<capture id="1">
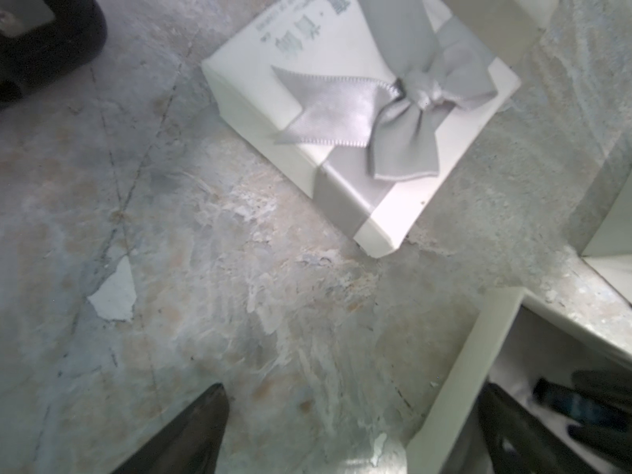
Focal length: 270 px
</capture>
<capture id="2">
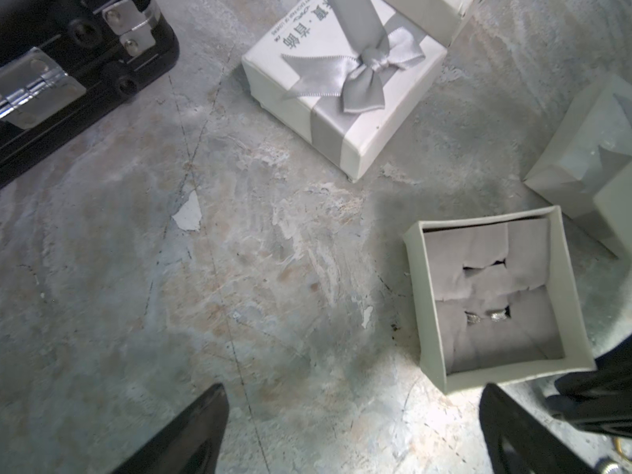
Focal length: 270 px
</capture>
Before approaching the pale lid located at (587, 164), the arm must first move 5.0 in to the right and 2.3 in up.
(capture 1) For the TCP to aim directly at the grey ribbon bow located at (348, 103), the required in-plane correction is 0.1 in to the left and 3.4 in up.
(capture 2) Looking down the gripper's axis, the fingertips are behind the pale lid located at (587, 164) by 3.3 in.
